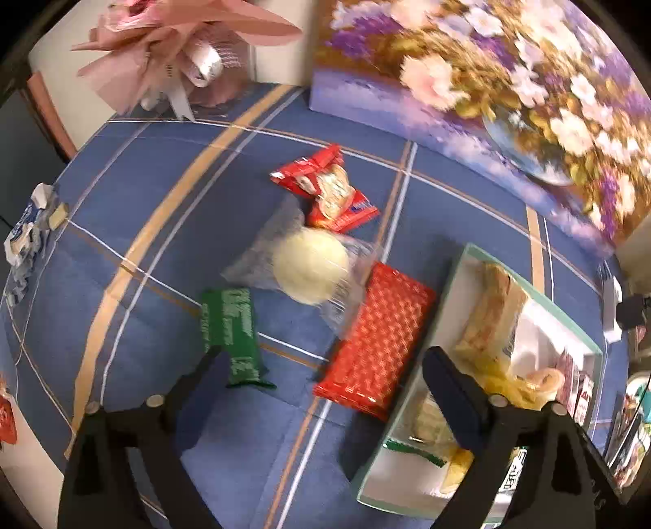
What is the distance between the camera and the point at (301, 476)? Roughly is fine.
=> 15 cm
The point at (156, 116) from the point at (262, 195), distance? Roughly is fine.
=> 32 cm
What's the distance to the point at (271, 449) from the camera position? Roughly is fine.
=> 16 cm
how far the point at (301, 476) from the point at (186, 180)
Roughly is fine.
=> 32 cm
